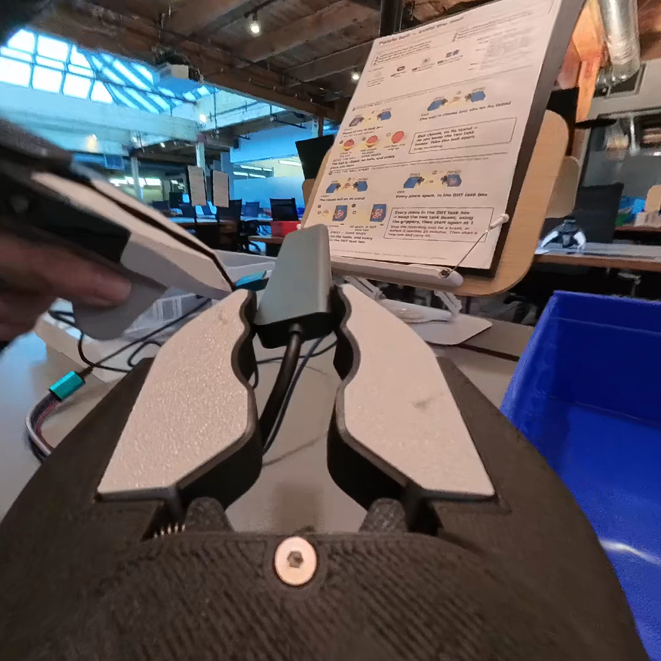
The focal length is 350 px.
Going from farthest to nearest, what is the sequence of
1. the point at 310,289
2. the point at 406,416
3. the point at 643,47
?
the point at 643,47 > the point at 310,289 > the point at 406,416

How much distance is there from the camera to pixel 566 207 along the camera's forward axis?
147.5 cm

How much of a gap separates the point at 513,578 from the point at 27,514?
0.254 ft

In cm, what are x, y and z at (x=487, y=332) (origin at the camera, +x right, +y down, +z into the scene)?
(23.1, 0.0, 55.9)

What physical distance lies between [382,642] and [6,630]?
4.9cm

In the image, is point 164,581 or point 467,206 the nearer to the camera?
point 164,581

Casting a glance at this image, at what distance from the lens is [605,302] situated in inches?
12.99

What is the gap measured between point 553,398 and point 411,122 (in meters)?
0.413

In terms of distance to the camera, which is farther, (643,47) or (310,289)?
(643,47)

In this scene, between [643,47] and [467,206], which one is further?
[643,47]

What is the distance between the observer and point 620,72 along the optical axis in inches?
186.33

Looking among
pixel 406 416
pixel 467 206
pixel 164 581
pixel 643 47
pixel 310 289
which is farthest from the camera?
pixel 643 47

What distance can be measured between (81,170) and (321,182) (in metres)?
0.455

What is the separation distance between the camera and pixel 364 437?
7.5 cm

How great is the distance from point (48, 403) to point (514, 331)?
0.596 m

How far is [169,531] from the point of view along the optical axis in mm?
64

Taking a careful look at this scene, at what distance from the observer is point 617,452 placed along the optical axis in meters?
0.290

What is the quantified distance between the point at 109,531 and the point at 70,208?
0.118 metres

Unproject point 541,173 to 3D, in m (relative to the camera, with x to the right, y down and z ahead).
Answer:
(0.234, -0.180, 0.417)

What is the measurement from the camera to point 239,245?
4.126 m

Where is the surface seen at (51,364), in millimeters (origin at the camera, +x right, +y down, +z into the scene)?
(-322, 38, 377)

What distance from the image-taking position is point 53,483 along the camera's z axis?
0.060 metres

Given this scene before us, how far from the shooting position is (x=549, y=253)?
4.917 feet
